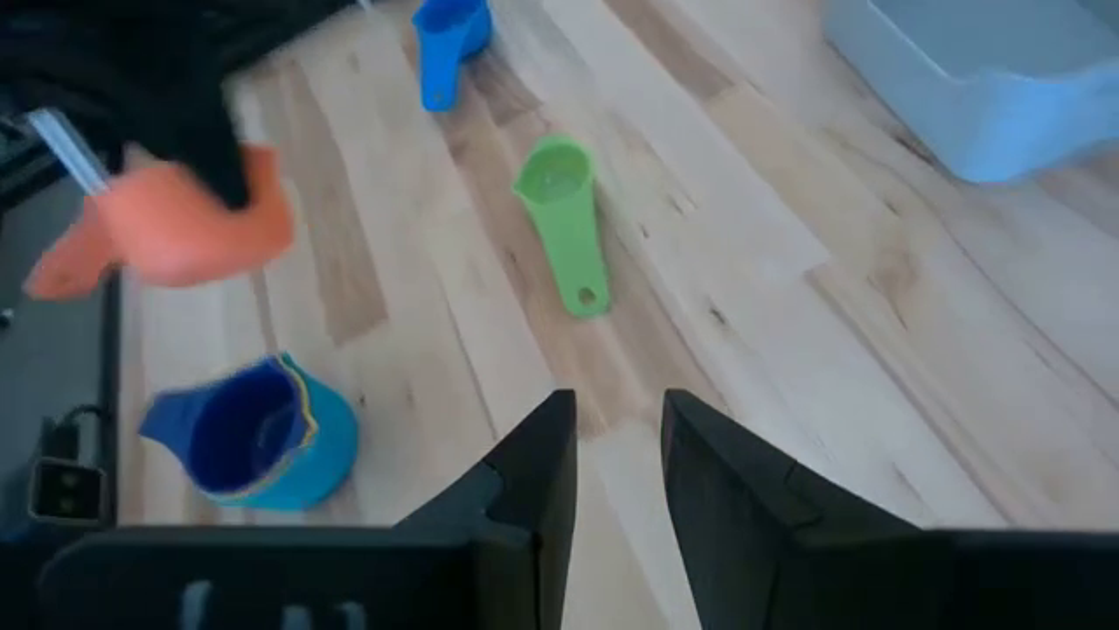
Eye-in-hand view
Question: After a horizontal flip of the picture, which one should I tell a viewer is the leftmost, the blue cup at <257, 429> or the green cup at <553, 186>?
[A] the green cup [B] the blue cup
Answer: [A]

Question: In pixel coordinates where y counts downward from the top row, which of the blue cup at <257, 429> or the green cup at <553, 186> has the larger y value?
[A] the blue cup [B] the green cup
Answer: [A]

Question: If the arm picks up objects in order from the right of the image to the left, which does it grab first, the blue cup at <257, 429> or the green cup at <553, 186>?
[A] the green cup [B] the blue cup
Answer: [A]

